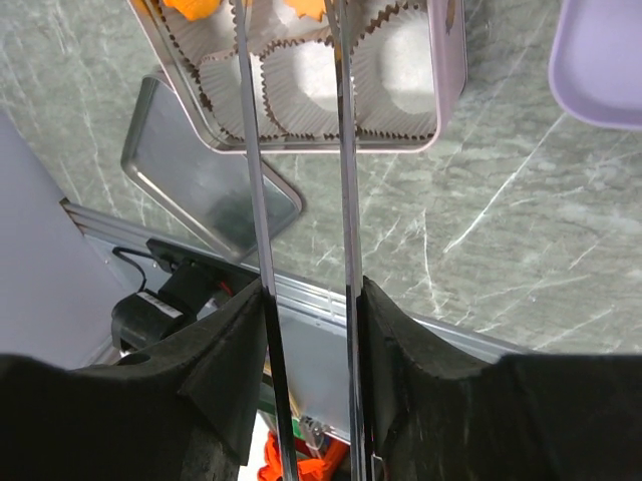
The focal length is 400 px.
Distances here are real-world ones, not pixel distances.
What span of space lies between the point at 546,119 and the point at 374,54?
0.109 meters

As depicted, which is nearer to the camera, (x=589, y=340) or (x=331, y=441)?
(x=589, y=340)

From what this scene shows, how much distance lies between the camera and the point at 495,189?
27.8 centimetres

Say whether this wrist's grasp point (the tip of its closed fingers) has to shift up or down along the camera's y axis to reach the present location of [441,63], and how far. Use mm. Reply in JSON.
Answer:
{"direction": "up", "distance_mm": 103}

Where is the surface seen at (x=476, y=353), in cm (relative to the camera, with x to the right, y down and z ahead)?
(16.0, 12.4, 42.4)

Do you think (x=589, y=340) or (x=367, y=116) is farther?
(x=589, y=340)

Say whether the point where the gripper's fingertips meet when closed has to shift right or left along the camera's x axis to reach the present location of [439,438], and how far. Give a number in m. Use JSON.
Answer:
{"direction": "right", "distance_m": 0.020}

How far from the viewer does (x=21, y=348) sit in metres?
0.655

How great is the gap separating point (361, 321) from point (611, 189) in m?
0.214

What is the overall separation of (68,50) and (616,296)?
529mm

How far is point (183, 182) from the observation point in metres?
0.451

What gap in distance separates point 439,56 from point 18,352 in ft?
2.587

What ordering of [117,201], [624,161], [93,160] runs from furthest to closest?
[117,201], [93,160], [624,161]

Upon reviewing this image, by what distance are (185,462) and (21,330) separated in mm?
762

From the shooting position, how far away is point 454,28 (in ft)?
0.657

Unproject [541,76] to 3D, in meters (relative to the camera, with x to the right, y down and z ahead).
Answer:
(0.118, -0.090, 0.216)

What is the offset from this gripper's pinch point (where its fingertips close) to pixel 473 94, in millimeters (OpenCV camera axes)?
(94, -106, 91)

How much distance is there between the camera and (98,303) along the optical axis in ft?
2.526

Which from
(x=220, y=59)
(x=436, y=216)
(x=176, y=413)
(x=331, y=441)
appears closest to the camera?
(x=176, y=413)

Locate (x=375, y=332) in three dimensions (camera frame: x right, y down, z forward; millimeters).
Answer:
(12, 23, 98)

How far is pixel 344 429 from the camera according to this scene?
807 millimetres

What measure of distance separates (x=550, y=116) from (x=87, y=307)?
0.813m

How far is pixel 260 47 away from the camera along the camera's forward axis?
9.82 inches

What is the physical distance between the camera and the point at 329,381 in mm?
664

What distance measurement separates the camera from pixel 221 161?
39.2 centimetres

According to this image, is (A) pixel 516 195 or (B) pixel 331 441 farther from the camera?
(B) pixel 331 441

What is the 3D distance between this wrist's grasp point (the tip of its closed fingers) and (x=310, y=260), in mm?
295
